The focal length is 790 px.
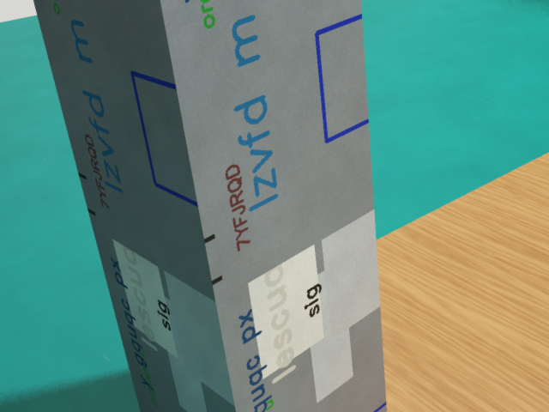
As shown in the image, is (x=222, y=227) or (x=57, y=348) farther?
(x=57, y=348)

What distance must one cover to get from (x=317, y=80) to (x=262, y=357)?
90mm

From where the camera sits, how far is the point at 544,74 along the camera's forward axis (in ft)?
2.026

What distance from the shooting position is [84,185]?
0.896 ft

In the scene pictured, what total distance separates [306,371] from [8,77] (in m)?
0.601

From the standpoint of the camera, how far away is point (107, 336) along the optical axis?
38.2 cm

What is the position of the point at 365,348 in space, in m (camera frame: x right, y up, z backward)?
(0.034, -0.053, -0.291)

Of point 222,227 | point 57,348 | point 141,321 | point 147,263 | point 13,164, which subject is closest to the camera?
point 222,227

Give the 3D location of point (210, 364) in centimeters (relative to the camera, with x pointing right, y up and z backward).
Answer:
(-2.1, -5.1, -25.3)

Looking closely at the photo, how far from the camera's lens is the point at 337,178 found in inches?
9.94

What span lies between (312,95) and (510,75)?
434 millimetres

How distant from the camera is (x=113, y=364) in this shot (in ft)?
1.187

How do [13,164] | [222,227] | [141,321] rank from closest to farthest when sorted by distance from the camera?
1. [222,227]
2. [141,321]
3. [13,164]

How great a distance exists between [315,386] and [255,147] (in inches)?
3.86

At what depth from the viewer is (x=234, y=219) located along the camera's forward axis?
0.747 ft

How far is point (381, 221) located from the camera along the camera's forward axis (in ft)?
1.466

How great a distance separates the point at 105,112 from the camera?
0.779 feet

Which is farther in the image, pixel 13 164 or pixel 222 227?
pixel 13 164

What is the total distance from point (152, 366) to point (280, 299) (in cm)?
7.0

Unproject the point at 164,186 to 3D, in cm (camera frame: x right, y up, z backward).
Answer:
(-3.2, 0.6, -22.8)

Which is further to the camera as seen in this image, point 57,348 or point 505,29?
point 505,29

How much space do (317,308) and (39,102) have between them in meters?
0.503

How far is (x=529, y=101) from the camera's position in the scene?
1.881 feet
